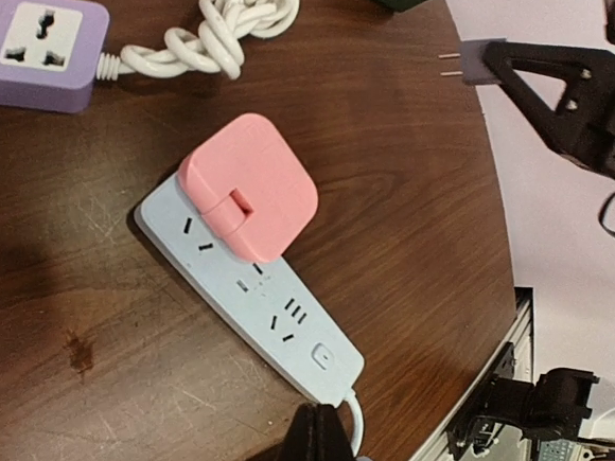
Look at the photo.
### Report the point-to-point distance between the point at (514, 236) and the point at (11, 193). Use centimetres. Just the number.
61.9

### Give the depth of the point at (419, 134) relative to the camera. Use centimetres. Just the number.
33.6

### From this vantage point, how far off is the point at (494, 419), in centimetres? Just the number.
37.2

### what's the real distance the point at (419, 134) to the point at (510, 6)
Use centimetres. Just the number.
29.6

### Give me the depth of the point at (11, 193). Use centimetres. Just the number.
13.0

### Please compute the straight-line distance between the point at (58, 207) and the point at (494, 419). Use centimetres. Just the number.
49.7

